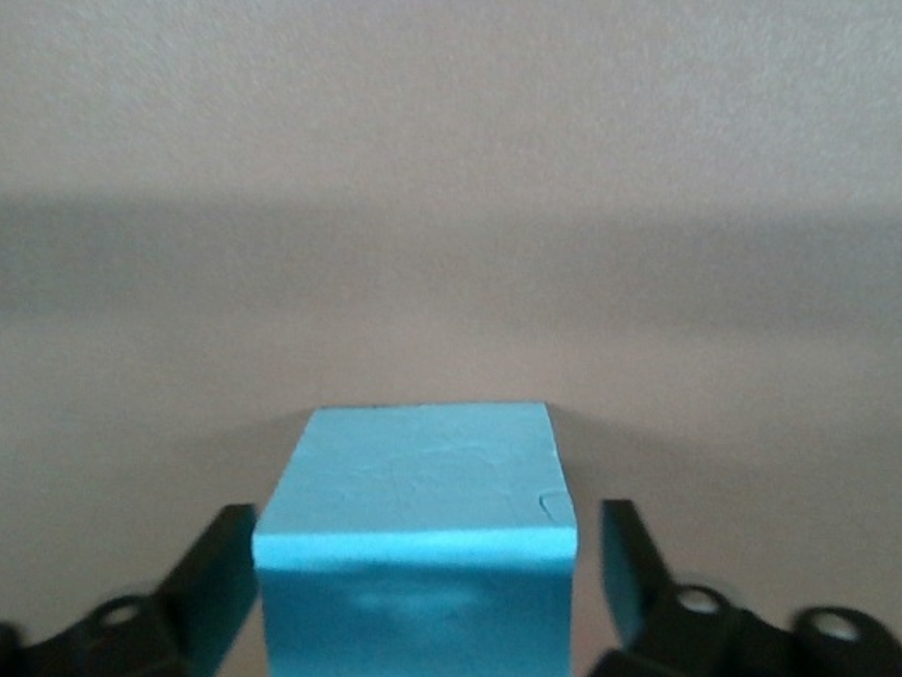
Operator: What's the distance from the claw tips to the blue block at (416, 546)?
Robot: Straight-line range from the fingertips to the blue block at (416, 546): 43 millimeters.
